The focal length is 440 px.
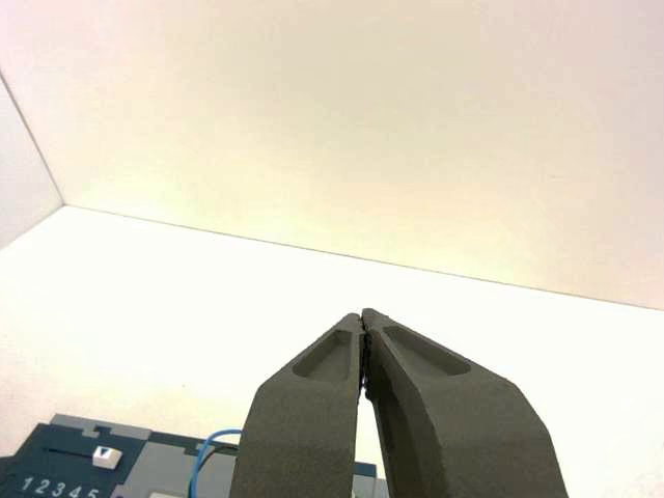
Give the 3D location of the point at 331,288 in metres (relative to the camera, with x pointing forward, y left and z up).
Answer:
(0.623, 0.001, -0.056)

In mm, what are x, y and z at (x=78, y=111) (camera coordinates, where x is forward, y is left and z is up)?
(698, 403, 219)

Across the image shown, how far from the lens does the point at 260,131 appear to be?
1.951 ft

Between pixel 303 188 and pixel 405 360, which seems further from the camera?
pixel 303 188

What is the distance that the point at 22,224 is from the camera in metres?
0.795

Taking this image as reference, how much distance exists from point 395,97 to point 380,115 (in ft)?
0.096

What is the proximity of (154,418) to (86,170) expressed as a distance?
1.636 feet

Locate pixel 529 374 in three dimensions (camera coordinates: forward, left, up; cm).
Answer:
(49.2, -22.2, -14.1)

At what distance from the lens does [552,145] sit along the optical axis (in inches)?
18.63

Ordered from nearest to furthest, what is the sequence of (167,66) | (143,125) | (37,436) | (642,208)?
(37,436)
(642,208)
(167,66)
(143,125)

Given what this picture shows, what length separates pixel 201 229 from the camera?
2.496 feet

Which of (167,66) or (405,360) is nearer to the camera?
(405,360)

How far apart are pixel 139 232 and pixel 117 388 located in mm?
328

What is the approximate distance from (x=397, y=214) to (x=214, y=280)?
11.28 inches

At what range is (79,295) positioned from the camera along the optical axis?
2.152 feet

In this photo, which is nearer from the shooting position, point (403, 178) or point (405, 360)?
point (405, 360)

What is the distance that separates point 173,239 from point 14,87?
355 millimetres

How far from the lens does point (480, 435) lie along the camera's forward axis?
2.79 inches

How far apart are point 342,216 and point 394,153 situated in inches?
5.05

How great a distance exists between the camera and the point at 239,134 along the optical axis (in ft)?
2.005

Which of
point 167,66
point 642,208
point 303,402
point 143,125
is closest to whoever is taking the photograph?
point 303,402

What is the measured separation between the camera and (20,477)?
1.174 feet

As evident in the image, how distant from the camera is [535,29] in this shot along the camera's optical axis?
41.7cm
